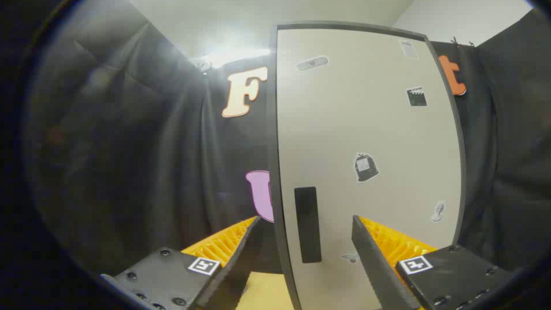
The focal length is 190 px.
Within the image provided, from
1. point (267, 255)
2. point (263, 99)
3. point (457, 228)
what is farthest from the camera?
point (263, 99)

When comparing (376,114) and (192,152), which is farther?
(192,152)

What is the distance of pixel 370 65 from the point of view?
0.834ft

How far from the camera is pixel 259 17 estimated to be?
1395 millimetres

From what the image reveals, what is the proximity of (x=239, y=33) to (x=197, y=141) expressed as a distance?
157.0cm

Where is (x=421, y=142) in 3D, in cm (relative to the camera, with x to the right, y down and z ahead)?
(22.6, -1.9, 23.2)

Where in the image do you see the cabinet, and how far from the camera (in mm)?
(367,170), 242 mm

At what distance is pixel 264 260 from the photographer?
2.412ft

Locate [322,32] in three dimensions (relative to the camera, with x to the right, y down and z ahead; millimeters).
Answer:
(74, -259, 271)

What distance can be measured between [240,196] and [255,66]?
774mm

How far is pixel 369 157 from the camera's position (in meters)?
0.244

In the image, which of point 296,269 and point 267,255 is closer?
point 296,269

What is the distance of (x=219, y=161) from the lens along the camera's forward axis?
0.902m

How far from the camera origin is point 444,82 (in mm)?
230

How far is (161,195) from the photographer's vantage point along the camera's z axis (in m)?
0.678

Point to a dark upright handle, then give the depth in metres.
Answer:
(307, 224), 0.246 metres

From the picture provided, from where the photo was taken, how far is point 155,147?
0.691m

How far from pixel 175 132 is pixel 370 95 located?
2.715 feet

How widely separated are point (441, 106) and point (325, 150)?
9.44 inches
